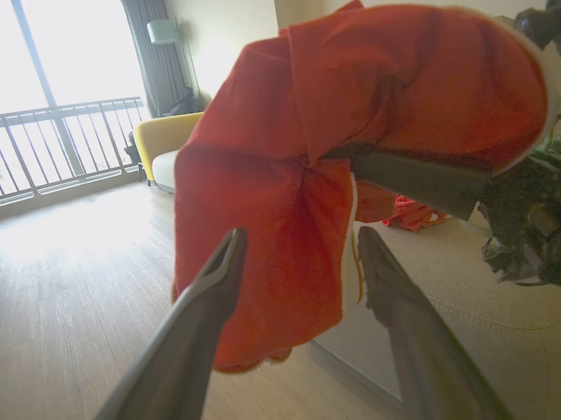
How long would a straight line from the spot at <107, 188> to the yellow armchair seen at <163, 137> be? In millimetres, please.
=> ~944 millimetres
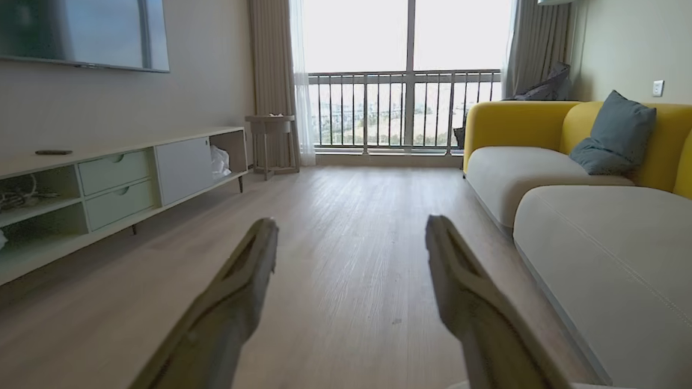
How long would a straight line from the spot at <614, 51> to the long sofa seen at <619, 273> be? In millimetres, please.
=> ~2083 millimetres
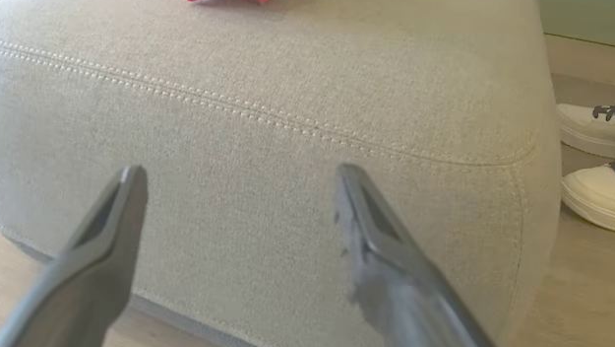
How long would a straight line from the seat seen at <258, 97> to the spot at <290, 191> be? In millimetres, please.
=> ~72 millimetres
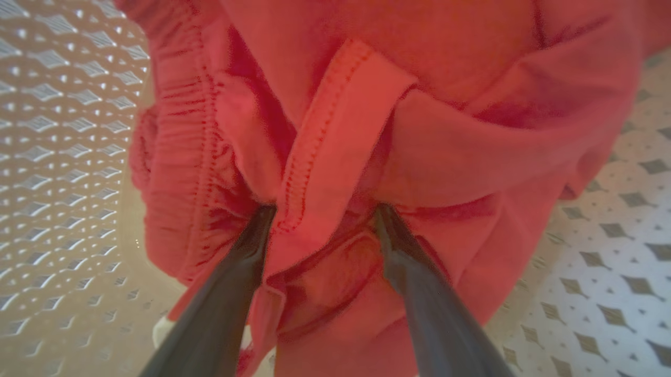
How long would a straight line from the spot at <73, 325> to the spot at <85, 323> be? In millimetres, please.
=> ~5 millimetres
